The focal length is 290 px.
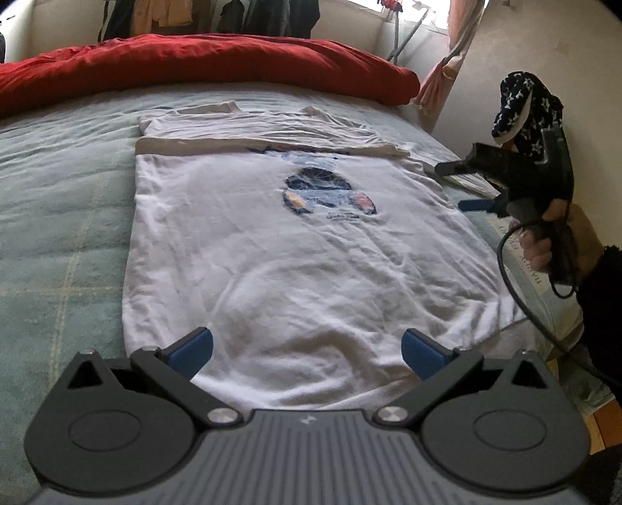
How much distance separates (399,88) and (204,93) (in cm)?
65.1

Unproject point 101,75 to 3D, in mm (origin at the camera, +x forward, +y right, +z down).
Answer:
(421, -469, -424)

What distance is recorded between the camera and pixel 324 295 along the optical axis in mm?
206

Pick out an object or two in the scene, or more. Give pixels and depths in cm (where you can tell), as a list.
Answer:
- red duvet [194, 66]: 52.4 cm
- pale green bed cover [58, 218]
- white T-shirt [272, 253]: 22.2 cm
- printed sheet [544, 272]

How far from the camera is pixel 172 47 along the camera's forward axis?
50.0 cm

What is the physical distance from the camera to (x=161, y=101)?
436 millimetres

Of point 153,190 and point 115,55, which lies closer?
point 153,190

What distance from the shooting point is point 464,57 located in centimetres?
131.5

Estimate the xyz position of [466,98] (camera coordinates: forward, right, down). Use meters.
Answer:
(1.404, 0.992, -1.025)

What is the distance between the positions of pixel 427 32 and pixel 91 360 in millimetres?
2595

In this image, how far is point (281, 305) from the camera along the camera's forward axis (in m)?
0.190

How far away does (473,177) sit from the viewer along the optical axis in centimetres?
53.7

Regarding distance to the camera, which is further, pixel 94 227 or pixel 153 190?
pixel 153 190

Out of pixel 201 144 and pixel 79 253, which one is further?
pixel 201 144

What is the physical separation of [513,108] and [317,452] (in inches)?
50.38

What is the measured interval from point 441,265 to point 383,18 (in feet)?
9.387

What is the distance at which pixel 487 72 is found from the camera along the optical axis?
3.939 ft

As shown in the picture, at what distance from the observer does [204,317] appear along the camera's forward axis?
6.68 inches
